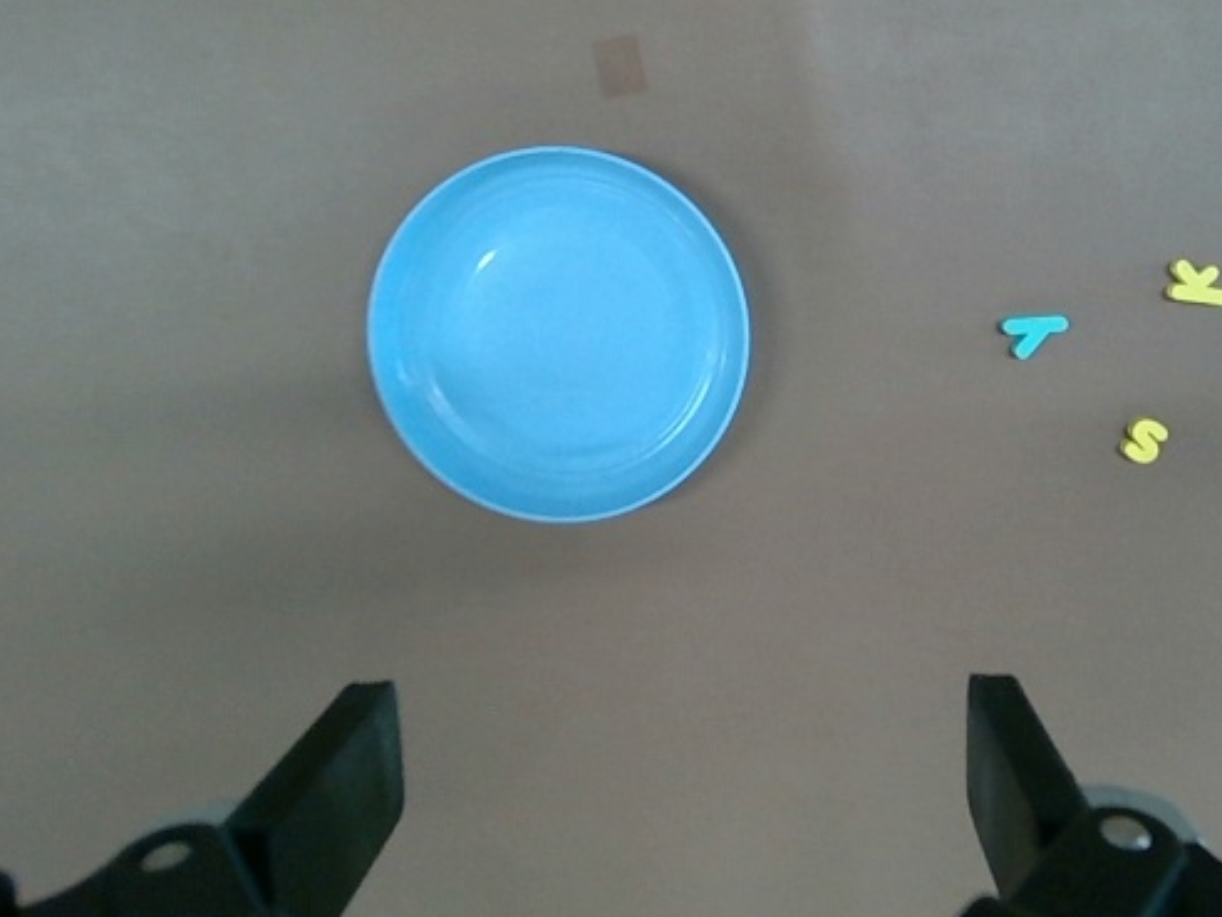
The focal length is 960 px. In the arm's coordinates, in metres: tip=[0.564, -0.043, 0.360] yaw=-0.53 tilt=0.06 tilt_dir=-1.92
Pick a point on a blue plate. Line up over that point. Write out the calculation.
Blue plate: pixel (561, 335)
Where the gripper would land: (722, 351)
Gap right in the image ≈ -0.088 m
Gap up in the image ≈ 0.010 m
Image right, in the arm's axes = (cos(yaw), sin(yaw)) = (cos(-0.53), sin(-0.53)) = (0.863, -0.506)
Image up, in the arm's axes = (-sin(yaw), cos(yaw)) = (0.506, 0.863)
Move = gap right * image right + gap up * image up = -0.088 * (0.863, -0.506) + 0.010 * (0.506, 0.863) = (-0.071, 0.053) m
New position = tip + move = (0.564, -0.043) + (-0.071, 0.053) = (0.493, 0.010) m
Length of the move = sqrt((-0.071)^2 + 0.053^2) = 0.089 m
Lined up to begin with (within 0.02 m)? 0.089 >= 0.02, so no
